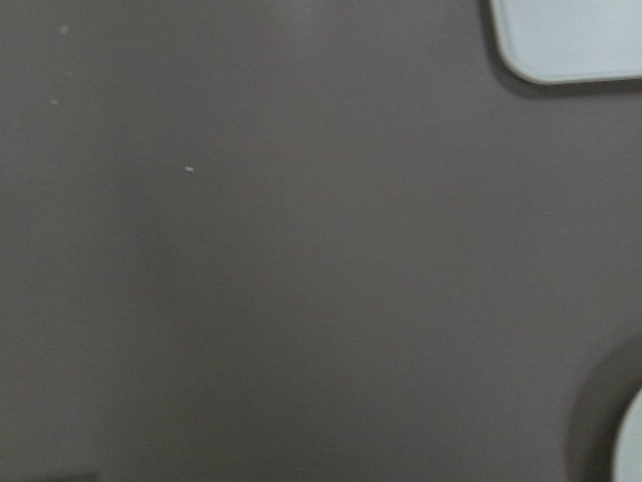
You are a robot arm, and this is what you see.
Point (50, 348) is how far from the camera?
It's about 35.0 cm away.
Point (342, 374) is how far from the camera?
It's about 35.8 cm away.
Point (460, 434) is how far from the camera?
It's about 35.5 cm away.
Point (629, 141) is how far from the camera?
It's about 39.7 cm away.
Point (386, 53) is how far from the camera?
It's about 40.0 cm away.
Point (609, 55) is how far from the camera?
It's about 40.5 cm away.
